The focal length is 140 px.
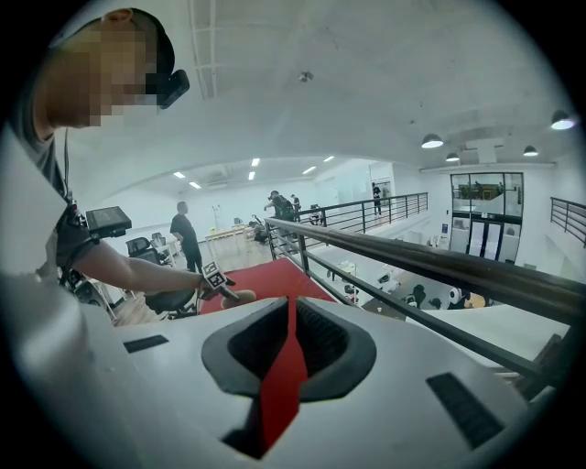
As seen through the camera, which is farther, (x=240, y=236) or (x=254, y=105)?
(x=240, y=236)

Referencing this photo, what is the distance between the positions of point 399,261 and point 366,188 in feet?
19.85

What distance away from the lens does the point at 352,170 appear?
18.765 ft

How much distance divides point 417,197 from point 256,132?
6.82 m

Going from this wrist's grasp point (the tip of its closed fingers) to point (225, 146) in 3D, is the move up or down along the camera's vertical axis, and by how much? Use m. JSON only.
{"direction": "up", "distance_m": 1.680}

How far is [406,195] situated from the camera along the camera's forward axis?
14.320 ft

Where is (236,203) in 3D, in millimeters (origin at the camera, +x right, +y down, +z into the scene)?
(-2638, -1376, 6344)

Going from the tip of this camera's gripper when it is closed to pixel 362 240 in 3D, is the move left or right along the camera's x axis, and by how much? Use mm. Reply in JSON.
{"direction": "right", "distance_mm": 337}

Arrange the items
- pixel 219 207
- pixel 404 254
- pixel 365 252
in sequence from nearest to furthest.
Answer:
pixel 404 254 < pixel 365 252 < pixel 219 207

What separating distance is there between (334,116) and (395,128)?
262.2cm

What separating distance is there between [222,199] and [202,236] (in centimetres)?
209.1

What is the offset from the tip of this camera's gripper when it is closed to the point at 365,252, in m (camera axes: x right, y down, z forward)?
(0.350, 0.040, 0.478)

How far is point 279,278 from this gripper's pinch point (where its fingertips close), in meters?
0.84

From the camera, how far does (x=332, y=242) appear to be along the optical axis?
2.584ft

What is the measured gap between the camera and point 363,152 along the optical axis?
128.07 inches

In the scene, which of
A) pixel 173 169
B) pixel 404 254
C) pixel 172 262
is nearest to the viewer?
pixel 404 254

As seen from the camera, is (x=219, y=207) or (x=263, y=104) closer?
(x=263, y=104)

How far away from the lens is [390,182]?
447.2cm

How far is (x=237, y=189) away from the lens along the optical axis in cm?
626.2

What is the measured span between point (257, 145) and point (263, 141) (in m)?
0.14

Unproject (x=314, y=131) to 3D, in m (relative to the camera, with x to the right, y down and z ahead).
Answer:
(0.524, -2.261, 2.665)

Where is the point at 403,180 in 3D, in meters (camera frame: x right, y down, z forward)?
(4.480, -2.050, 4.418)

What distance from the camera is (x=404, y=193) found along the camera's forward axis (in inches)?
179.65

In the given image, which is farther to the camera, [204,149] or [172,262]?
[172,262]

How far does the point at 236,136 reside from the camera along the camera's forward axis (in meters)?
2.21

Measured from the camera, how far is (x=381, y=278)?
13.755 feet

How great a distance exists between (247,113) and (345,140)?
237.6 centimetres
